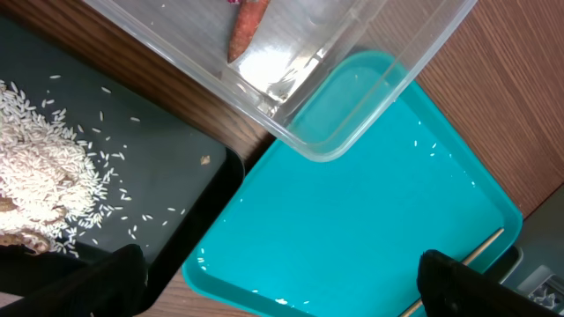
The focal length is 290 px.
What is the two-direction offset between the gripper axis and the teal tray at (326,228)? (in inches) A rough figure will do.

Aligning the claw with the teal tray at (326,228) in the gripper's own frame takes 2 in to the right and 6 in down.

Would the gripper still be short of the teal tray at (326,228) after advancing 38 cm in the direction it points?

nope

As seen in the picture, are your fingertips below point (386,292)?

Nope.

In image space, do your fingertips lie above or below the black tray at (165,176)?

The fingertips appear below the black tray at (165,176) in the photo.

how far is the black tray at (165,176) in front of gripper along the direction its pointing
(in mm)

Roughly 149 mm.

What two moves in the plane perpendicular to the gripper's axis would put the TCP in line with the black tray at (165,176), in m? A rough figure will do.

Go 0.10 m to the left and 0.05 m down.

